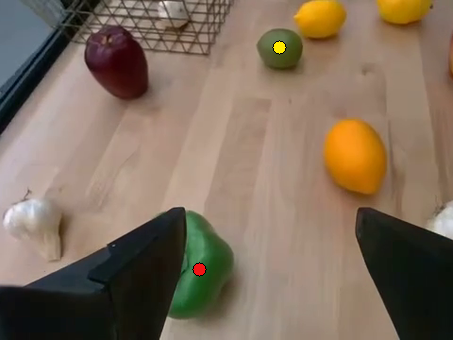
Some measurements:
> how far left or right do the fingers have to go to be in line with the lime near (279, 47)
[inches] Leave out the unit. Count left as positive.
-1.3
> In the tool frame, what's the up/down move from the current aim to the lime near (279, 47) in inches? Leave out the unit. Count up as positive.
2.9
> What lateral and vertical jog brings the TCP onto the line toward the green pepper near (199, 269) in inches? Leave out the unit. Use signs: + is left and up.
[1.6, -3.2]
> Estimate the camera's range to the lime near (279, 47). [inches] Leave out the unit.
15.3
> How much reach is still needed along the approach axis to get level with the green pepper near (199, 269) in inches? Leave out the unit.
3.2
